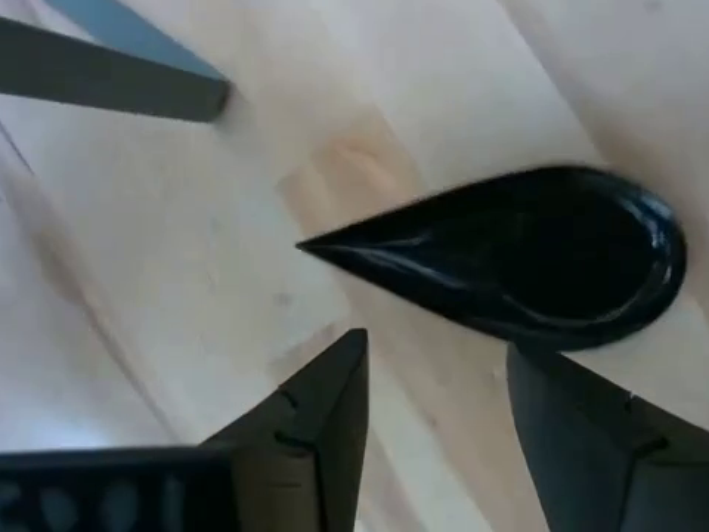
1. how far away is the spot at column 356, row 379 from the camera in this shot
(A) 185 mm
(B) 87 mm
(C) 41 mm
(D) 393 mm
(B) 87 mm
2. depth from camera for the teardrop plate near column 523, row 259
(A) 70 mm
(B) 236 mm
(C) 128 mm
(C) 128 mm
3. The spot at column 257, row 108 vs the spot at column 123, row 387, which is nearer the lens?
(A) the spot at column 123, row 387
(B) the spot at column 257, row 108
(B) the spot at column 257, row 108
